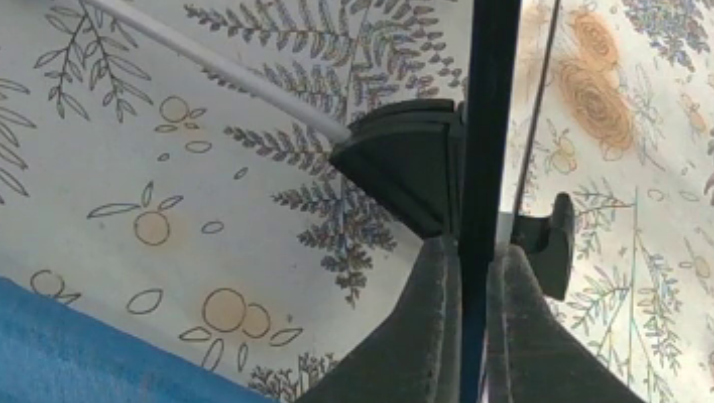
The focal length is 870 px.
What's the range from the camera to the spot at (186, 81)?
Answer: 23.3 centimetres
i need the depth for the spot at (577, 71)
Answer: 35.1 centimetres
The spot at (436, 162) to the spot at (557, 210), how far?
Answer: 4.2 centimetres
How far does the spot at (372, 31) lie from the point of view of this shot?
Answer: 28.6 centimetres
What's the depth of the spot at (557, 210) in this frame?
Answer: 25.0 centimetres
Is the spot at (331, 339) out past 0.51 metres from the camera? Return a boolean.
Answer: false
